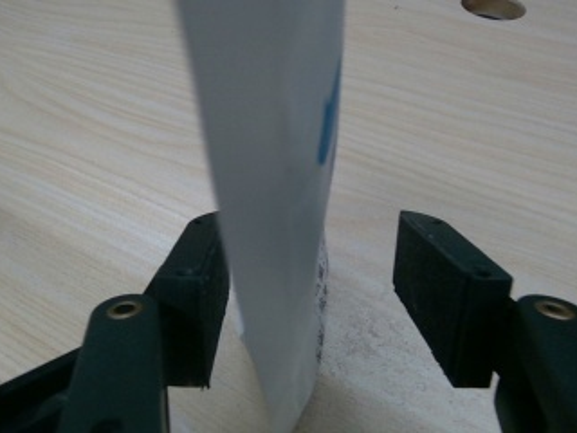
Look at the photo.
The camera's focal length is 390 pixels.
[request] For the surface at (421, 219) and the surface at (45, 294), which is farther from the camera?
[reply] the surface at (45, 294)
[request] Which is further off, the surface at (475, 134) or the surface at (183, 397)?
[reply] the surface at (475, 134)
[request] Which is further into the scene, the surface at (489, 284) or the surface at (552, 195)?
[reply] the surface at (552, 195)
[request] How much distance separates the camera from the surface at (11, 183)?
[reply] 19 centimeters
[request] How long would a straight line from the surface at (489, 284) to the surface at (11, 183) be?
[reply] 21 centimeters
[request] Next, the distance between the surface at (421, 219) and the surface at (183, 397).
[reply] 10 centimeters
